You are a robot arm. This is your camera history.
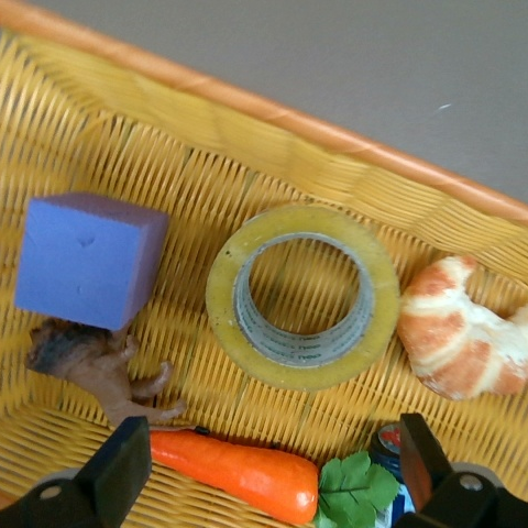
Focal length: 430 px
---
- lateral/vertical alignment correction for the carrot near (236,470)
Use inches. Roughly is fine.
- Left: 1 inch; down: 4 inches
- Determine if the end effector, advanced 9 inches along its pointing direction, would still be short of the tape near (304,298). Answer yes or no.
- No
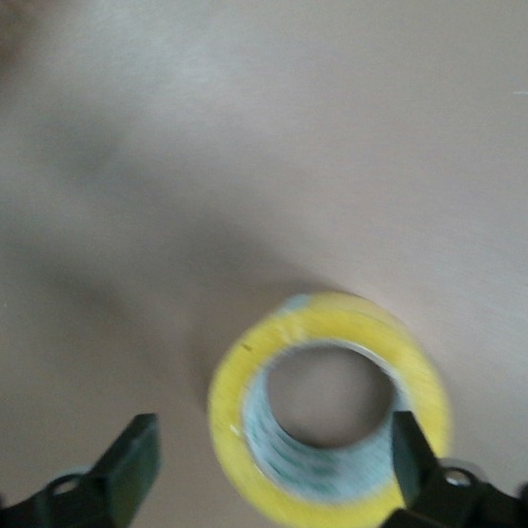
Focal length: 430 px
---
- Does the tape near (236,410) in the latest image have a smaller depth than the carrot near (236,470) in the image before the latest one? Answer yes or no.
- Yes
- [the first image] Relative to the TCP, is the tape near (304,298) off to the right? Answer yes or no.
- Yes
